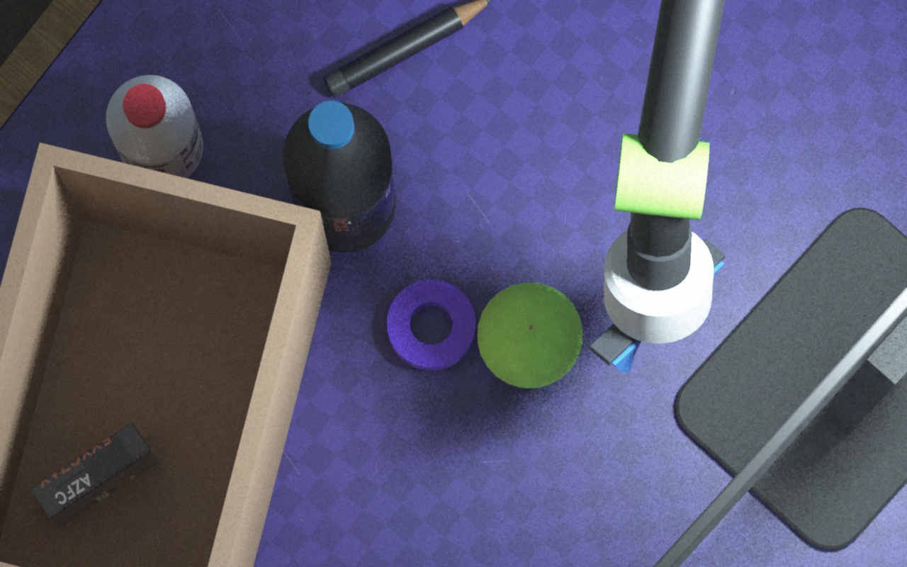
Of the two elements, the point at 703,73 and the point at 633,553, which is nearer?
the point at 703,73

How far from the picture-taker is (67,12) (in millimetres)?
3635

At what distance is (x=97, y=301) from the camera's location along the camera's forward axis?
2.703 meters

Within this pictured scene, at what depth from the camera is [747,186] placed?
8.920ft

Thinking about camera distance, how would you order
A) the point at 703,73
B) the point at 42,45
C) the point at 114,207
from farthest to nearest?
1. the point at 42,45
2. the point at 114,207
3. the point at 703,73

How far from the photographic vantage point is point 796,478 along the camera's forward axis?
267.4 centimetres

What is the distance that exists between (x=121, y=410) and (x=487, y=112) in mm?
355

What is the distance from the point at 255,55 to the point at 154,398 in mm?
272

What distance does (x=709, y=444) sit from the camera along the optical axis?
2.678 meters

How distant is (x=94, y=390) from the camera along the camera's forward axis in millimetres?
2693

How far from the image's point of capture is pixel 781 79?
2.731 meters

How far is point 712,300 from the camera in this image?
2705 mm

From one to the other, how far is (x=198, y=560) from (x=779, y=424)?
442mm

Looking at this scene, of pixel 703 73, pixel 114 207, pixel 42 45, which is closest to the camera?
pixel 703 73

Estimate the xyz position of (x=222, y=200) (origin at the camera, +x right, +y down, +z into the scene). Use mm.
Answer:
(-160, -57, 2495)

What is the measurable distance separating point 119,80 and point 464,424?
0.369 metres

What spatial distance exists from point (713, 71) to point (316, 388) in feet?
1.259

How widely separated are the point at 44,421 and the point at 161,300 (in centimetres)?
12.5

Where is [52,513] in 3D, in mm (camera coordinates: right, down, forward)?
(-289, 166, 2605)

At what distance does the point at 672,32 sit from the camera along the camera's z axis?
2.304m

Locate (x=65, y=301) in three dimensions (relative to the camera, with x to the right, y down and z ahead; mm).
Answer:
(-290, 14, 2703)
